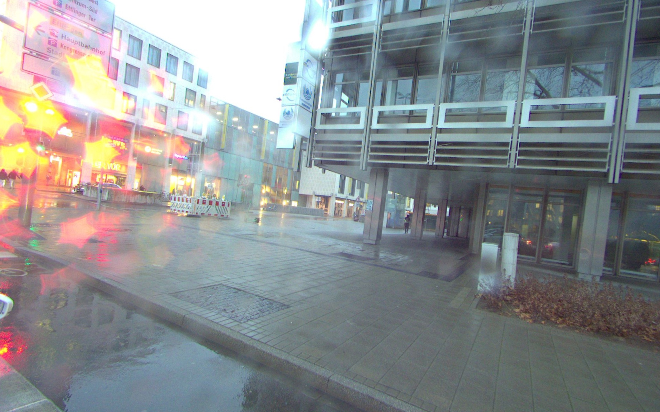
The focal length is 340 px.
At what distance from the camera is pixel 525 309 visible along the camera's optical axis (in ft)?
19.9

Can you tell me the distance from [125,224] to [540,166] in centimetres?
1384

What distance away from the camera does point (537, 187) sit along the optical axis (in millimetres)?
13823

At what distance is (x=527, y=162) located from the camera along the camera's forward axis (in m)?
11.2

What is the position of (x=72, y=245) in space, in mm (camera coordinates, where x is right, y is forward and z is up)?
(-5742, 7528, -660)

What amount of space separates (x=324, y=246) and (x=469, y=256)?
5769 mm

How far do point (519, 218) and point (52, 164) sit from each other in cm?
5602

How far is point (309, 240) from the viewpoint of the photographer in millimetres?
13230

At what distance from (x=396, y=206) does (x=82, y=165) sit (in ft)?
125

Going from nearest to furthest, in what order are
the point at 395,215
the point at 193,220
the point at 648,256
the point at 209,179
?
the point at 193,220 < the point at 209,179 < the point at 648,256 < the point at 395,215

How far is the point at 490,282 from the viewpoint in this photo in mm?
6675

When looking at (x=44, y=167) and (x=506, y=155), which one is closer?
(x=506, y=155)

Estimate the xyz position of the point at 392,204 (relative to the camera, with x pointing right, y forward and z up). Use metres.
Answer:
(7.73, 43.11, 1.32)

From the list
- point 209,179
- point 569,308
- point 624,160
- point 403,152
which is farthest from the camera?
point 209,179

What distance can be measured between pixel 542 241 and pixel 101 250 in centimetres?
1483

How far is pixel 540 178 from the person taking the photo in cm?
1175

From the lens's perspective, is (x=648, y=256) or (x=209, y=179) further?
(x=648, y=256)

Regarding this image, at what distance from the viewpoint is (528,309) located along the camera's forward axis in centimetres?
595

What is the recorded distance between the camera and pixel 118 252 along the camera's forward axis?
7.17 meters

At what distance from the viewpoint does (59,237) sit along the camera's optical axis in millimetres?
8276

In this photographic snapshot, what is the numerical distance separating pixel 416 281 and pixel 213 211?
15.3 metres

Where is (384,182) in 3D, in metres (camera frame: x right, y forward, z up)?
(2.23, 14.16, 1.30)

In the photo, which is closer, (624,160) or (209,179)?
(624,160)
